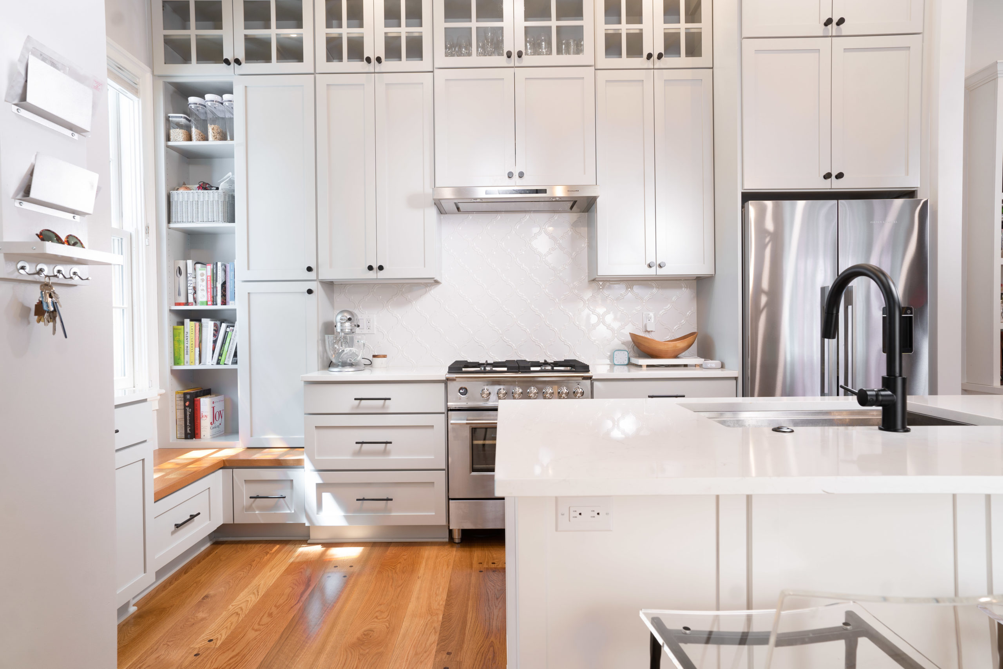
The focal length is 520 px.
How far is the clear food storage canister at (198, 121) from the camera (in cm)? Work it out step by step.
Edge pixels: (196, 97), (201, 141)
Physical span ~ 27.0 cm
Span in pixels = sqrt((201 - 196)**2 + (141 - 97)**2) = 44 px
Depth = focal length * physical span / span in pixels = 520 * 27.0 / 44 = 319.1 cm
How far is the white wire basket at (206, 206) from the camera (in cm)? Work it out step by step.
Edge pixels: (169, 206), (234, 206)
Physical span ~ 39.1 cm
Span in pixels = 234 - 169 = 65 px
Depth = focal length * physical span / span in pixels = 520 * 39.1 / 65 = 312.8 cm
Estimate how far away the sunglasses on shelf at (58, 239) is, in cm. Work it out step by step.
Edge pixels: (36, 234), (82, 242)
Physical span ~ 12.1 cm
Span in pixels = sqrt((82 - 36)**2 + (242 - 234)**2) = 47 px
Depth = focal length * physical span / span in pixels = 520 * 12.1 / 47 = 133.9 cm
